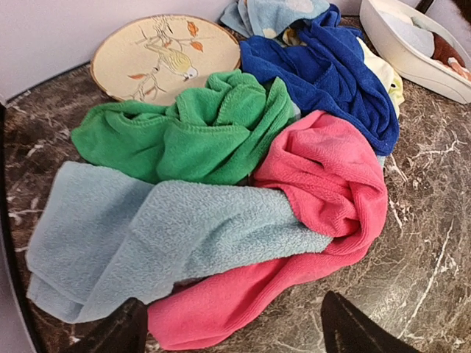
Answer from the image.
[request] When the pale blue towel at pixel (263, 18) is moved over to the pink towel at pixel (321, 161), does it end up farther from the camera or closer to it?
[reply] Closer
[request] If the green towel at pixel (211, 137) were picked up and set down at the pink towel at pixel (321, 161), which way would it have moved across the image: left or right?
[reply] Right
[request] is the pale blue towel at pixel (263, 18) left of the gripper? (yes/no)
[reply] No
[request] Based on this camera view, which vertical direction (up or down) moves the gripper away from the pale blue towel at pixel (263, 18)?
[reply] Down
